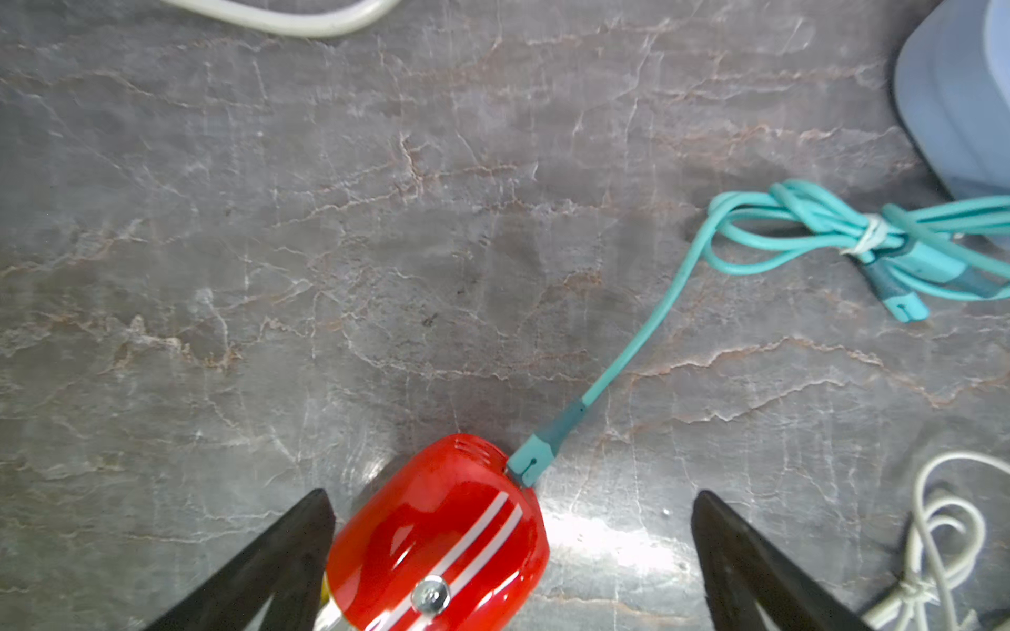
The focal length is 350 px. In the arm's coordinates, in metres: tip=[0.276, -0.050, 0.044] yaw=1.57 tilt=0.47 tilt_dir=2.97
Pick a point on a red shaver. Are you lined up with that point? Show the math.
Red shaver: at (437, 546)
Going straight down, the gripper lands at: (512, 500)
Error right in the picture ≈ -0.021 m
Error up in the picture ≈ -0.009 m
Picture right, in the arm's axes = (cos(yaw), sin(yaw)) = (cos(1.57), sin(1.57)) = (0.001, 1.000)
Picture up, in the arm's axes = (-sin(yaw), cos(yaw)) = (-1.000, 0.001)
Move = error right × picture right + error up × picture up = -0.021 × (0.001, 1.000) + (-0.009) × (-1.000, 0.001) = (0.009, -0.021) m
Goal = tip + move = (0.276, -0.050) + (0.009, -0.021) = (0.285, -0.071) m
Distance to move = √(0.009² + (-0.021)²) = 0.023 m
Lined up (within 0.02 m)? 0.023 ≥ 0.02, so no
